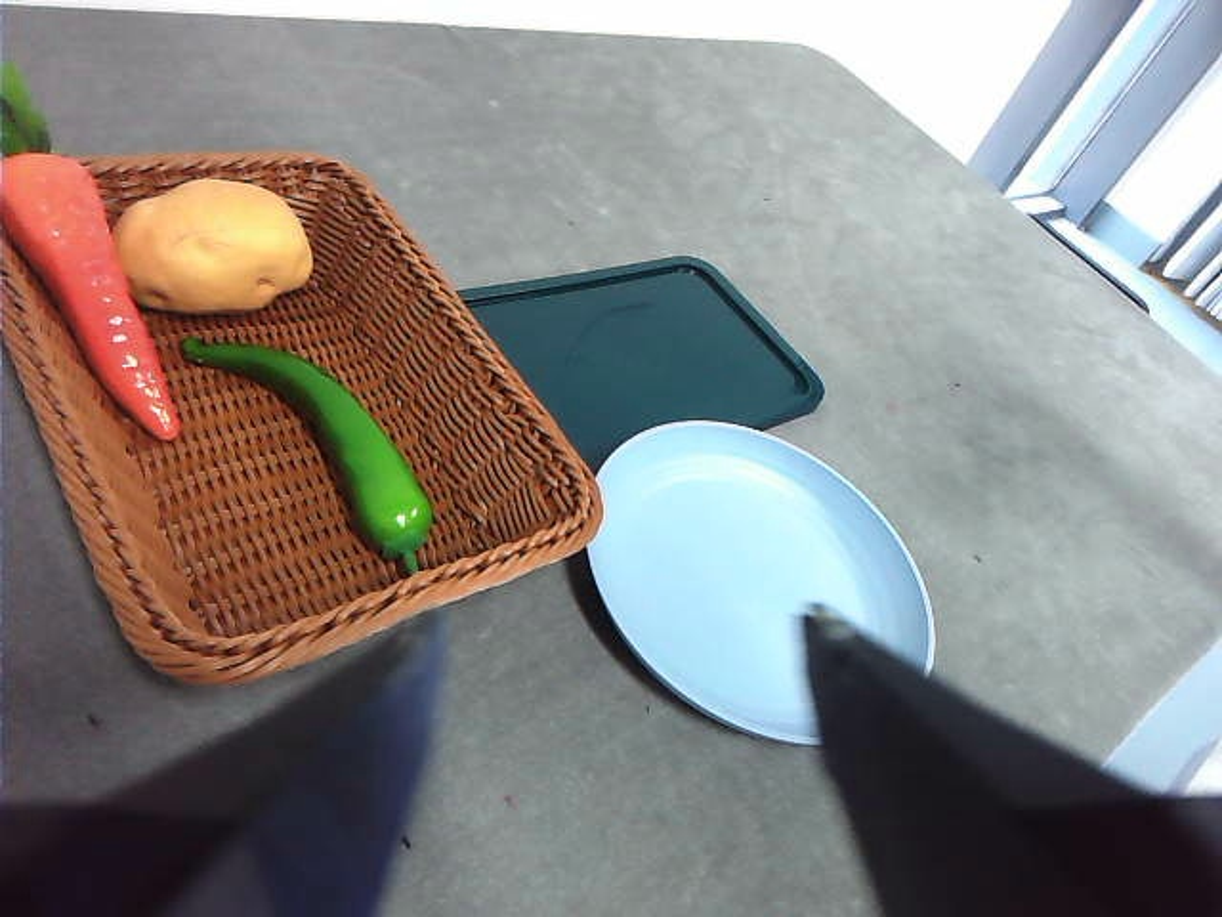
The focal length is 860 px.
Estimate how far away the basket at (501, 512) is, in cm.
39.7
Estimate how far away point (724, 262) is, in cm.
68.6
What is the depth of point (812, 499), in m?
0.521
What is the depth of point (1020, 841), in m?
0.076
